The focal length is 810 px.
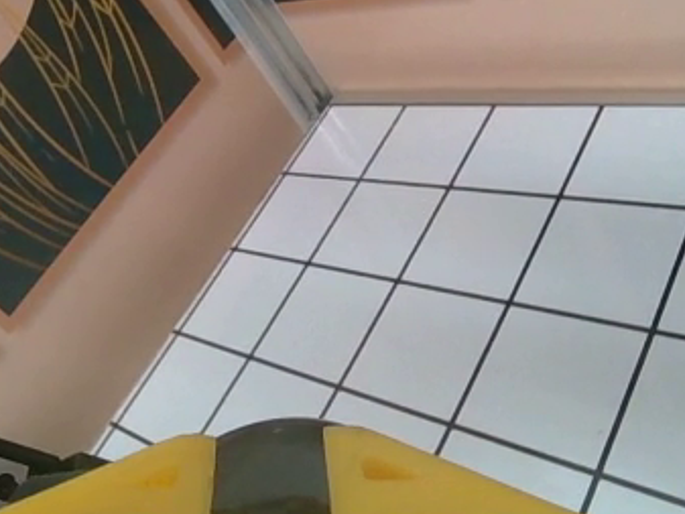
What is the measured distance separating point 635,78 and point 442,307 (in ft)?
0.82

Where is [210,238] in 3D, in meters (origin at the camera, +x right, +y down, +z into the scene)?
(-0.137, -0.019, 0.820)

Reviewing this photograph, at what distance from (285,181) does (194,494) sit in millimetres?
754

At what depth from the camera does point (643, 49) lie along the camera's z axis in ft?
2.15

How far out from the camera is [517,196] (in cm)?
65.9

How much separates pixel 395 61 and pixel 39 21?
0.35m

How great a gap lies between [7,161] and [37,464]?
56.1 cm

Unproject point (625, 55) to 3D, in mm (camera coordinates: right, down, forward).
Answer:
(229, -165, 669)

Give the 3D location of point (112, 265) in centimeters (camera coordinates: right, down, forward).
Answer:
(-22.4, 0.8, 76.8)

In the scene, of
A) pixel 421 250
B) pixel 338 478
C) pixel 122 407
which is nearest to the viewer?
pixel 338 478

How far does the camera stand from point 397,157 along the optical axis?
762 millimetres

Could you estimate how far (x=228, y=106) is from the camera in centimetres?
85.3

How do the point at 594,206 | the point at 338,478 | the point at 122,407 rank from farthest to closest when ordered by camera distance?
1. the point at 122,407
2. the point at 594,206
3. the point at 338,478

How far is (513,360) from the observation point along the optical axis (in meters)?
0.57

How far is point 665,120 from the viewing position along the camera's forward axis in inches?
24.99

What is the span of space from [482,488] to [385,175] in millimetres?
681

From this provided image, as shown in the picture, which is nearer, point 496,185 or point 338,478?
point 338,478

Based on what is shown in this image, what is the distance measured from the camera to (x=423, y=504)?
2.96 inches

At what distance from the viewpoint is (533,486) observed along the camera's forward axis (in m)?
0.51

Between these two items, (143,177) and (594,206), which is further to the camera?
(143,177)

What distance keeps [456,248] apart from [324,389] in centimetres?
15.2

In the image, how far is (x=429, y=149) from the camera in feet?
2.44

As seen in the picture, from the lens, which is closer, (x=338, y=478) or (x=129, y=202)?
(x=338, y=478)
